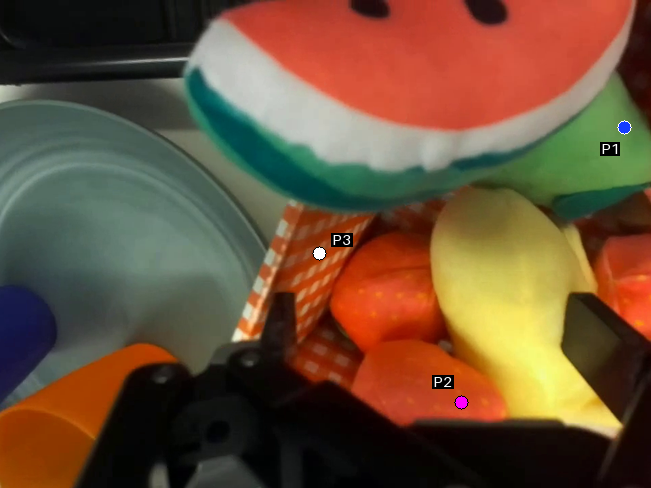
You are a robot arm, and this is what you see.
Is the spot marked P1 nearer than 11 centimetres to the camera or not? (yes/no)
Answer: No.
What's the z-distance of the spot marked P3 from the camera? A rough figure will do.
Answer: It's roughly 18 centimetres from the lens.
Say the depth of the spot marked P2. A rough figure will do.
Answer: Looks like 16 centimetres.
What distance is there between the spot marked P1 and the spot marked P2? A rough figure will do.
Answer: It's about 10 centimetres.
